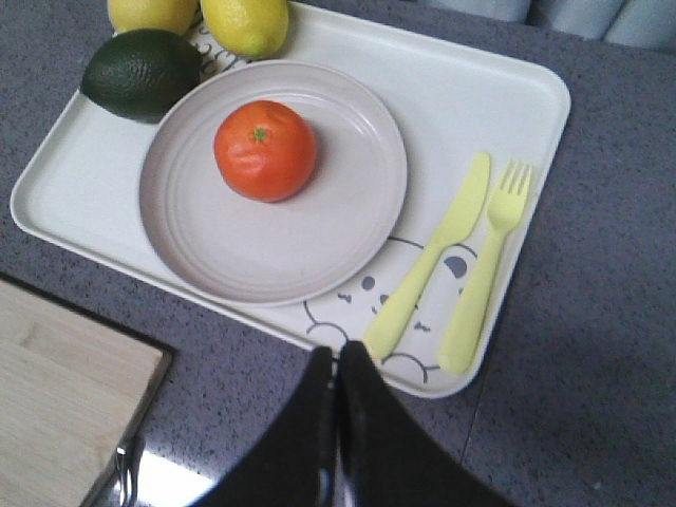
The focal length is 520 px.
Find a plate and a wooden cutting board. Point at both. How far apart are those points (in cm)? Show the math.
Plate: at (240, 250), depth ≈ 38.6 cm
Wooden cutting board: at (78, 380), depth ≈ 35.3 cm
Offset in the image plane ≈ 13.4 cm
Depth offset = 38.6 − 35.3 = 3.3 cm
Total distance = √(offset in the image plane² + depth offset²) = √(13.4² + 3.3²) = 13.8 cm
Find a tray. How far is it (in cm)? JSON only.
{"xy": [458, 100], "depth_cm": 40.7}
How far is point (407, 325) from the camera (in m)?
0.353
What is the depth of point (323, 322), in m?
0.361
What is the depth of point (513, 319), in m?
0.352
